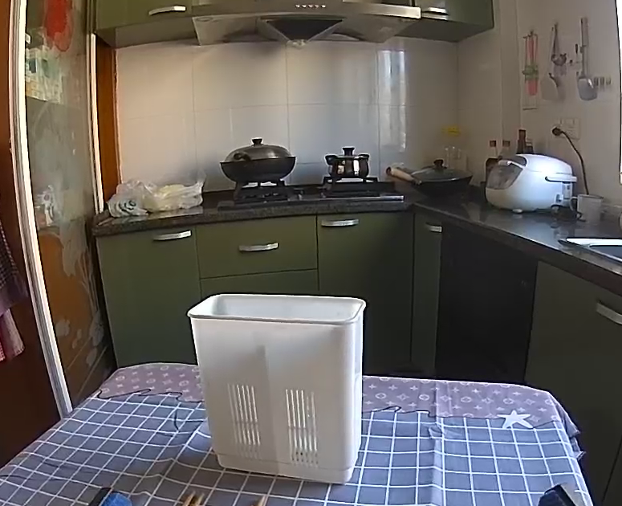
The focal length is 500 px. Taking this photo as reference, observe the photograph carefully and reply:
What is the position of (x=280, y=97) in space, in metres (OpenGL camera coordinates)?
(-0.148, 0.760, -2.321)

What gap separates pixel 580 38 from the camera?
1.553 m

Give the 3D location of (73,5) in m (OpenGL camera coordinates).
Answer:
(-0.905, 1.014, -1.599)

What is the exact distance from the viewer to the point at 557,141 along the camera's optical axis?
1.772 meters

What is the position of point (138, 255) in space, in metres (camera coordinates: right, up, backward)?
(-0.665, 0.011, -1.842)

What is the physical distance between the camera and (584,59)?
1552 mm

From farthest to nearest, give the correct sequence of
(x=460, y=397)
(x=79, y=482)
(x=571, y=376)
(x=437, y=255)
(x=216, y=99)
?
(x=216, y=99), (x=437, y=255), (x=571, y=376), (x=460, y=397), (x=79, y=482)

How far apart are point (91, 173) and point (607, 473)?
6.608 ft

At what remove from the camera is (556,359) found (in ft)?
3.395

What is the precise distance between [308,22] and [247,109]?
536mm

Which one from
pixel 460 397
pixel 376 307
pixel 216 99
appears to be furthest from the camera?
pixel 216 99

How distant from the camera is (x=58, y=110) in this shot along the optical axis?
5.019 feet

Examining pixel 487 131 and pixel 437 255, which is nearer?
pixel 437 255

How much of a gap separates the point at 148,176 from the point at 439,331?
59.37 inches

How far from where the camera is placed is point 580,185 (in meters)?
1.654

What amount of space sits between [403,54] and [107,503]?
258.0cm

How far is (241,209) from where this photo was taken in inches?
74.75

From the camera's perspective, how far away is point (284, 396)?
39.2 centimetres

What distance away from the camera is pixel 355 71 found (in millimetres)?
2356

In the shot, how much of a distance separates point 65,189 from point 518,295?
1.484m

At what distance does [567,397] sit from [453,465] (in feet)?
2.433

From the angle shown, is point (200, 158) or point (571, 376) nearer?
point (571, 376)

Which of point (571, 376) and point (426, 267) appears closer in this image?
point (571, 376)
